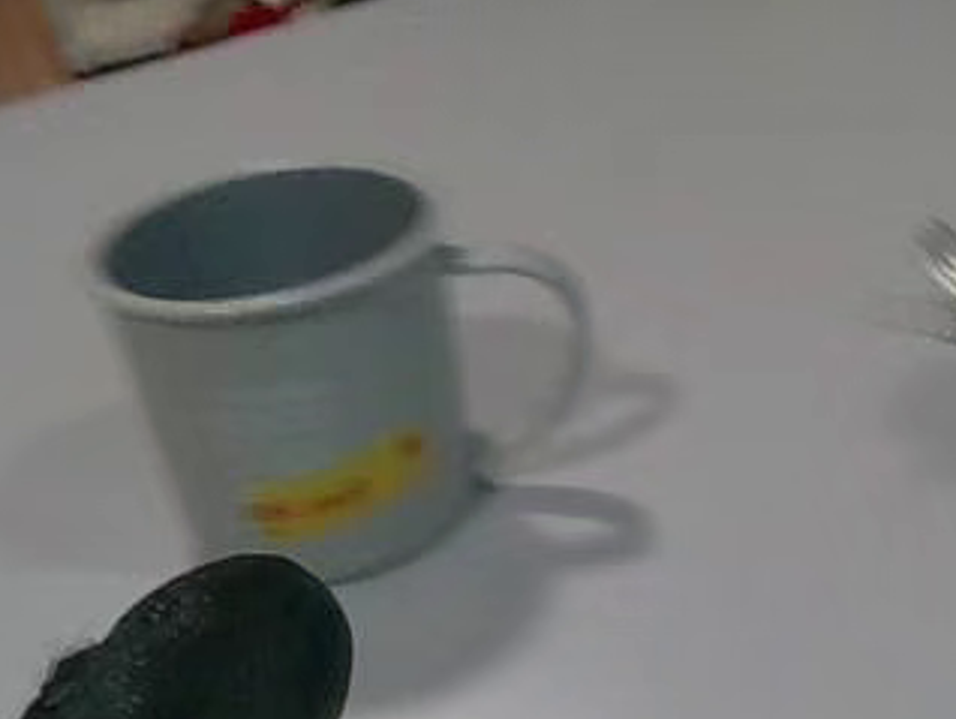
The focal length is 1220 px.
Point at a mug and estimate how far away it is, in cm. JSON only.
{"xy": [308, 344], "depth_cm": 25.0}
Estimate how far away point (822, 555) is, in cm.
29.9
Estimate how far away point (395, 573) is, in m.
0.30
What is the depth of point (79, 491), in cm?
33.4
